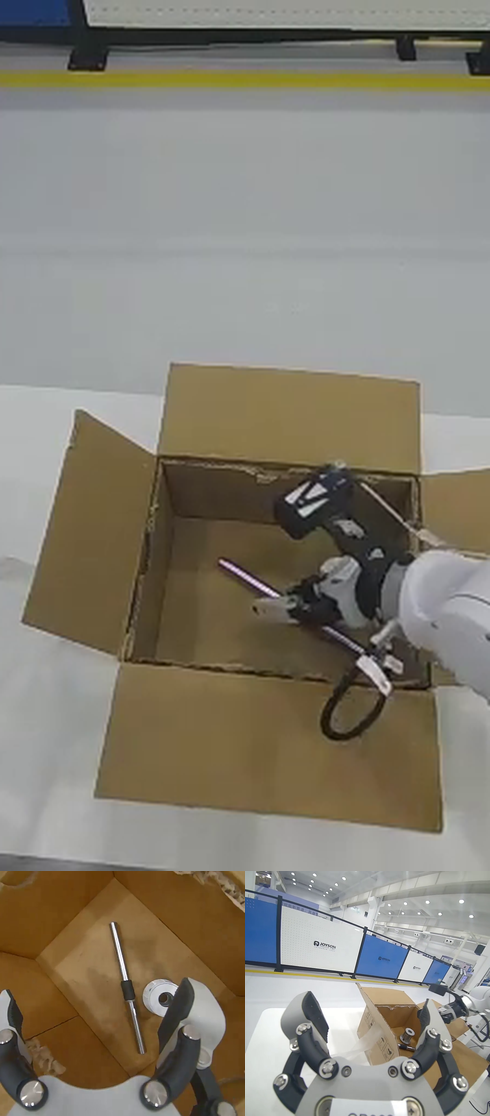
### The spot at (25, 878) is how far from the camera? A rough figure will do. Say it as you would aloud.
seventeen centimetres

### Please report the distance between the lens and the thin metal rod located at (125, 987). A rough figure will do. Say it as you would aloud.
twenty-nine centimetres

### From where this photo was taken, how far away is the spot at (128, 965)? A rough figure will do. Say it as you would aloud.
thirty centimetres

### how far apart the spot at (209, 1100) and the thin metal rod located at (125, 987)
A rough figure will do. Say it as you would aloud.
twenty-two centimetres

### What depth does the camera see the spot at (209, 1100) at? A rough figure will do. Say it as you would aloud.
eight centimetres

